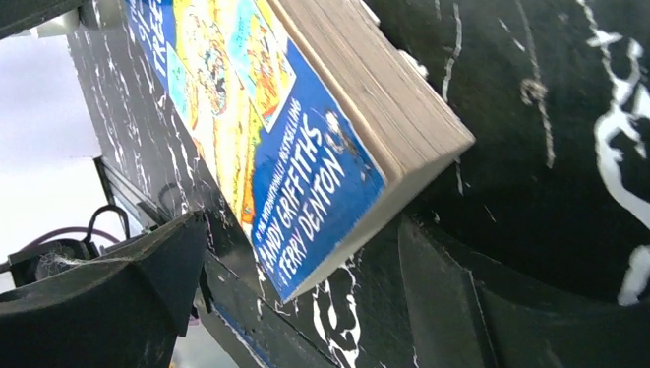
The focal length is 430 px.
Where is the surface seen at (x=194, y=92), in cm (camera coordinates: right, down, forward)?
(-6.4, -4.4, 20.6)

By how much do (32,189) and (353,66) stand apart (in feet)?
2.32

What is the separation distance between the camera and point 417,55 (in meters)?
0.13

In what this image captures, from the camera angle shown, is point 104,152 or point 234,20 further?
point 104,152

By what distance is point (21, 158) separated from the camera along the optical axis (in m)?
0.63

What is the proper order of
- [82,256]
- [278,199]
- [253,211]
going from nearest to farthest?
[278,199], [253,211], [82,256]

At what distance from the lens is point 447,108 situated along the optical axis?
0.12 meters

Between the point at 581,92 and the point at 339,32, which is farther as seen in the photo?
the point at 339,32

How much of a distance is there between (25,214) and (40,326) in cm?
73.4

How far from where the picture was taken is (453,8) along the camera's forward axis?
0.11 m

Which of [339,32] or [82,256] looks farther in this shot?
[82,256]

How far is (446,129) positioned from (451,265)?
0.04 meters

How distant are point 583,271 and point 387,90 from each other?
0.226ft

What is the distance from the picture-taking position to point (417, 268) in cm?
12.1

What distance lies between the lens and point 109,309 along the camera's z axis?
80 millimetres

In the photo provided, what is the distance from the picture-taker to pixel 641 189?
0.09 m

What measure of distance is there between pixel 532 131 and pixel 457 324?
5.2cm

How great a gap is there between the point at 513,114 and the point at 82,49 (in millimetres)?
573

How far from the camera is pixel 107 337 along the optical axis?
3.14 inches

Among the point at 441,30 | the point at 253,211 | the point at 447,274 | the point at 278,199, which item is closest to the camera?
the point at 447,274

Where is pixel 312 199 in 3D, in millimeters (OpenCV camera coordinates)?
(-4, 5, 145)

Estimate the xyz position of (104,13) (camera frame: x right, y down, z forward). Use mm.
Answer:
(-205, -159, 388)

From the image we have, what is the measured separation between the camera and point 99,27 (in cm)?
41.8
